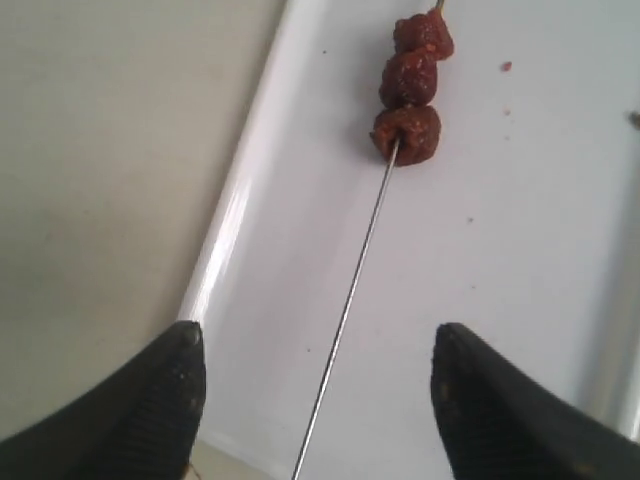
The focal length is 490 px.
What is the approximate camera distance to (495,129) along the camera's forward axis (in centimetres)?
21.7

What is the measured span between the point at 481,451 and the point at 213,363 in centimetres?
17.0

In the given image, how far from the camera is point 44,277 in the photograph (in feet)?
0.974

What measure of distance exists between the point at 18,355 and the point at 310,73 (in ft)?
0.761

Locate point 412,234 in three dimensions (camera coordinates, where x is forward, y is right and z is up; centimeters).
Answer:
(21.9, 4.2, -0.6)

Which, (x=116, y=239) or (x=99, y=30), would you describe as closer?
(x=116, y=239)

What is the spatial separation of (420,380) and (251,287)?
0.090 meters

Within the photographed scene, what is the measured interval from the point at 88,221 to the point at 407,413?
21.1cm

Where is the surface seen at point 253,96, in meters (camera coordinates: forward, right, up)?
(0.274, -0.036, 0.069)

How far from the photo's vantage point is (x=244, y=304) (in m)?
0.240

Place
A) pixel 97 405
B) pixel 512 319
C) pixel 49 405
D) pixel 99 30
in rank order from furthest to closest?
pixel 99 30
pixel 49 405
pixel 512 319
pixel 97 405

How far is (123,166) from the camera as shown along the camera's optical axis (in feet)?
0.971

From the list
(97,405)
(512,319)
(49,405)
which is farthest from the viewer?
(49,405)

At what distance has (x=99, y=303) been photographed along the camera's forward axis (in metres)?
0.277

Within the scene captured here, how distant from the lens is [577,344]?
18.8 cm

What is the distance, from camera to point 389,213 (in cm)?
22.5

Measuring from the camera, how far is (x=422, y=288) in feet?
0.696

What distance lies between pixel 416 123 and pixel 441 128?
20 millimetres

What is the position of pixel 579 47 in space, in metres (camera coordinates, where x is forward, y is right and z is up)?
(0.212, 0.111, 0.074)

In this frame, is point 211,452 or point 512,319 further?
point 211,452

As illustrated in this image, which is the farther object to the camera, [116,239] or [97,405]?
[116,239]

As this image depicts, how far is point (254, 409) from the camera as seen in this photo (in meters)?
0.226

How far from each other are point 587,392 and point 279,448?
12.7 cm
